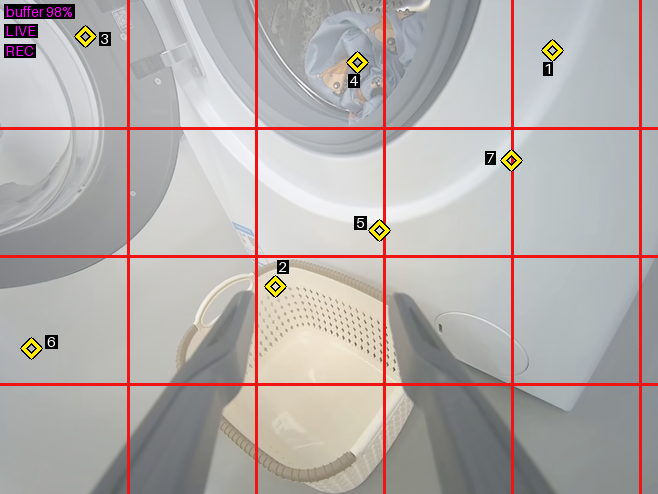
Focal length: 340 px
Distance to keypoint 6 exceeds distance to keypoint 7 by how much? 45.5 centimeters
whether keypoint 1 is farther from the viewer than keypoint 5 no
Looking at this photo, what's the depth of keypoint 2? 51.2 centimeters
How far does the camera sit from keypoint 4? 34.8 centimeters
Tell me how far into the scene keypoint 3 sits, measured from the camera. 34.0 centimeters
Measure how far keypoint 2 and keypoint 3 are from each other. 38.5 centimeters
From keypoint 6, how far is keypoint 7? 93.9 centimeters
